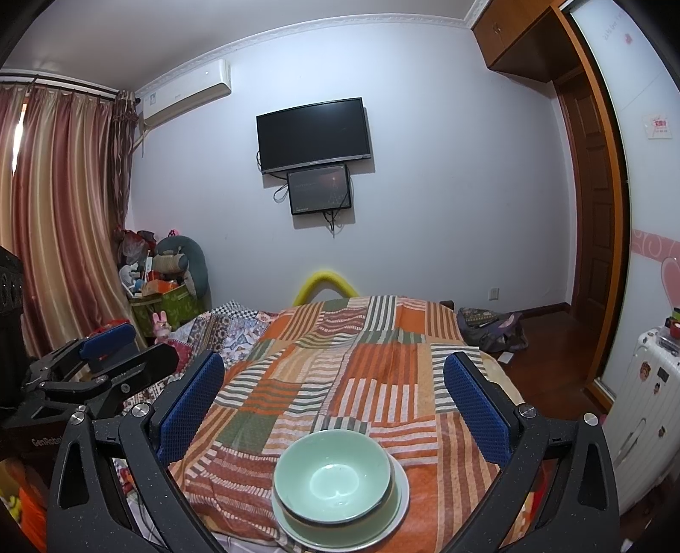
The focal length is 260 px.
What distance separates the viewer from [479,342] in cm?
147.8

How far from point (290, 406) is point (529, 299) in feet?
6.873

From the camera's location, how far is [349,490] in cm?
26.4

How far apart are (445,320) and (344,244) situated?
3.295 ft

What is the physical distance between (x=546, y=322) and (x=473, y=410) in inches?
91.18

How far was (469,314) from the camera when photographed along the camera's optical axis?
5.306ft

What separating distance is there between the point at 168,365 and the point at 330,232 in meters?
1.666

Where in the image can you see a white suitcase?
(648, 409)

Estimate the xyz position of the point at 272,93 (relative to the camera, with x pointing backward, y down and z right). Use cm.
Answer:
(-153.1, -132.1, -47.2)

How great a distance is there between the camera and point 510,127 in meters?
1.446

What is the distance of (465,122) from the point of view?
148.3 centimetres

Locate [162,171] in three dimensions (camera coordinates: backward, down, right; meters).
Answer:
(-1.708, -0.888, -1.470)

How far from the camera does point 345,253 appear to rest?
177.6cm

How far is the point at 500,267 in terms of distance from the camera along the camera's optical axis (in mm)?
1718

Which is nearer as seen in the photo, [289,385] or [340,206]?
[289,385]

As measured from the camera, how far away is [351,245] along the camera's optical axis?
175.8 centimetres

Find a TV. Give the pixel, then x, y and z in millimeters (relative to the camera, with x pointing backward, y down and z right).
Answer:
[314, 135], at (-1526, -909, -157)

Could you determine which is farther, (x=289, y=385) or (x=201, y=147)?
(x=201, y=147)

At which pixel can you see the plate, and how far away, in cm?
(402, 490), 26.5 cm

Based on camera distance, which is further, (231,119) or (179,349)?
(231,119)
